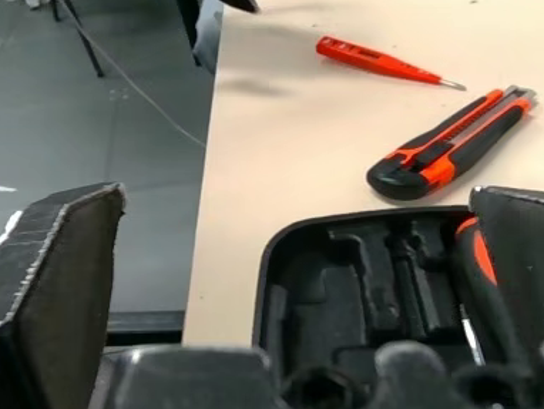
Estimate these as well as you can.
Distance of the point at (410,210) from the lens? Report lengths in cm. Answer: 29.3
Which of the point at (49,220) or the point at (396,138) is the shorter distance from the camera? Answer: point at (49,220)
What distance separates the point at (395,57) from the camera? Report lengths in cm. Answer: 44.9
Can you tell me which is farther away, the point at (496,218) or the point at (403,50)? Answer: point at (403,50)
Work out how far the point at (207,184) is from the camera's viewpoint. Report lengths in cm. Answer: 36.2
how far the point at (403,50) from the point at (395,57)
Report lengths in cm. Answer: 1.3
